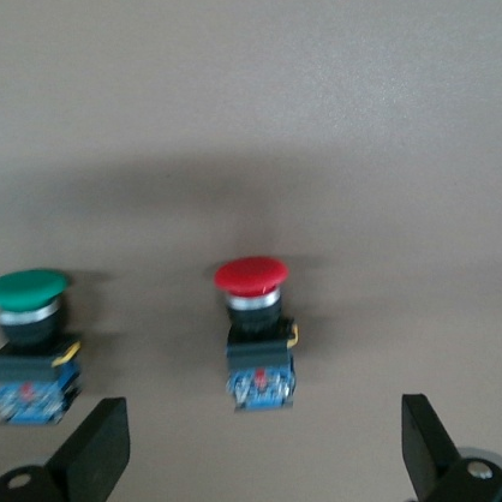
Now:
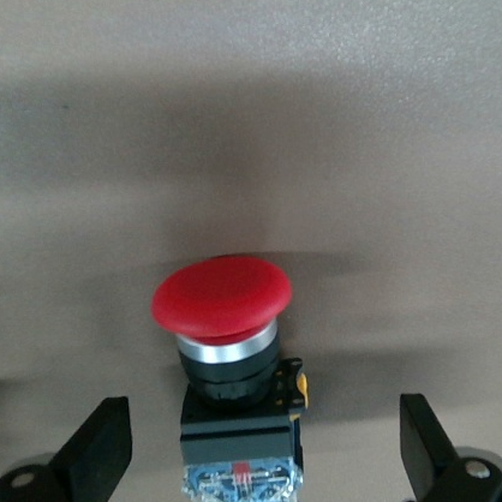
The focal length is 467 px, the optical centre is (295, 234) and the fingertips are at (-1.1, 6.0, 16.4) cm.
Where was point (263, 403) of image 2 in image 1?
[273, 335]
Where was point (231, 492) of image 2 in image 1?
[253, 391]
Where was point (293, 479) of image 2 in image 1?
[289, 382]
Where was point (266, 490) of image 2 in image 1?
[273, 390]
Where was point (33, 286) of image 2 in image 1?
[141, 275]
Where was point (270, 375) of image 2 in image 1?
[276, 320]
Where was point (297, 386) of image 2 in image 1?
[291, 330]
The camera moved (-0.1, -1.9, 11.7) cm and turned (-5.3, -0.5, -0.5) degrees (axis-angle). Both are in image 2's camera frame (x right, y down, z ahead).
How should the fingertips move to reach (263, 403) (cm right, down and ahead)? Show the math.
Same point in image 1: (273, 335)
Lens distortion: small
Without the rotation = (273, 335) rotated by (5.3, 0.5, 0.5) degrees = (277, 290)
Disparity in y = 290 - 403 = -113 px
Pixels from centre = 290 - 234 = 56 px
Depth = (focal length * move down - pixels from centre * move ahead) / disparity = (467 * (-1.9) - 56 * 11.7) / (-113) = (-887.3 - 655.2) / (-113) = -1542.5 / (-113) = 13.7 cm
Right of the camera = (x - centre x) * depth / focal length = (263 - 295) * 13.7 / 467 = -0.9 cm
Down from the camera = (y - centre y) * depth / focal length = (403 - 234) * 13.7 / 467 = 5.0 cm
From the fingertips = (right, down, depth) - fingertips = (-0.9, 5.0, 13.7) - (-1.1, 6.0, 16.4) = (0.2, -1.0, -2.7) cm
Would closing now pinch that exact spot? maybe
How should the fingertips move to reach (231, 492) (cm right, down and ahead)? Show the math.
Same point in image 1: (253, 391)
Lens distortion: small
Without the rotation = (253, 391) rotated by (5.3, 0.5, 0.5) degrees = (257, 344)
Disparity in y = 344 - 492 = -148 px
Pixels from centre = 344 - 234 = 110 px
Depth = (focal length * move down - pixels from centre * move ahead) / disparity = (467 * (-1.9) - 110 * 11.7) / (-148) = (-887.3 - 1287) / (-148) = -2174.3 / (-148) = 14.7 cm
Right of the camera = (x - centre x) * depth / focal length = (231 - 295) * 14.7 / 467 = -2.0 cm
Down from the camera = (y - centre y) * depth / focal length = (492 - 234) * 14.7 / 467 = 8.1 cm
From the fingertips = (right, down, depth) - fingertips = (-2.0, 8.1, 14.7) - (-1.1, 6.0, 16.4) = (-0.9, 2.1, -1.7) cm
Would closing now pinch that exact spot? no
